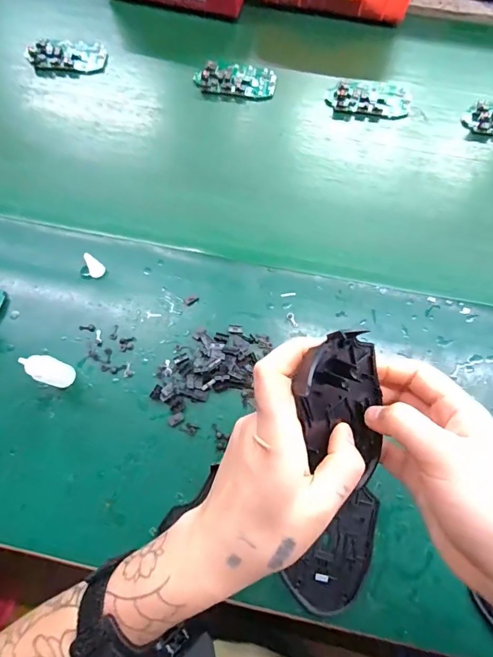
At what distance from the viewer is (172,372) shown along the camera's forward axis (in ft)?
1.236

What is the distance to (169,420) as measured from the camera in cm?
36.5

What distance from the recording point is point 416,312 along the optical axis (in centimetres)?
39.3

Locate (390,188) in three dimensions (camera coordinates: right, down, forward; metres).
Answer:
(0.160, -0.156, 0.446)

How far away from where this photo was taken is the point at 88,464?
0.361 meters

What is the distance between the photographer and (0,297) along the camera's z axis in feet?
1.310

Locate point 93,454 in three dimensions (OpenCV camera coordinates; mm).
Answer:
(-139, 114, 363)

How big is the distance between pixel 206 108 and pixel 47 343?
0.329 meters

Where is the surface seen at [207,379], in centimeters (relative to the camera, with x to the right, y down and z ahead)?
(-3.6, 4.7, 37.1)

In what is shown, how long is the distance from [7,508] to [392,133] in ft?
1.817

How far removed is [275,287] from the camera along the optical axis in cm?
40.5

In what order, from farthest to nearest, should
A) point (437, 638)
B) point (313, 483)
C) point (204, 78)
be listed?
point (204, 78)
point (437, 638)
point (313, 483)

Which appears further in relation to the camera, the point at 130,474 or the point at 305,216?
the point at 305,216

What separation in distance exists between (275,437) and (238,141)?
383 mm

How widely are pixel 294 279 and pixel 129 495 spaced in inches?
10.09

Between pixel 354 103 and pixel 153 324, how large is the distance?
35.0 centimetres

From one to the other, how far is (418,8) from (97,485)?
677 mm

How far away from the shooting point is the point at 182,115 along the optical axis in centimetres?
47.9

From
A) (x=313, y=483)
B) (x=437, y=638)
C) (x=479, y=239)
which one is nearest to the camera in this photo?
(x=313, y=483)

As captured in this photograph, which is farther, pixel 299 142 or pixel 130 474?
pixel 299 142

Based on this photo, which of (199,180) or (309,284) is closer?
(309,284)

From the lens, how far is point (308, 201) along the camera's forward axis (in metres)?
0.451

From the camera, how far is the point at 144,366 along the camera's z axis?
1.253ft
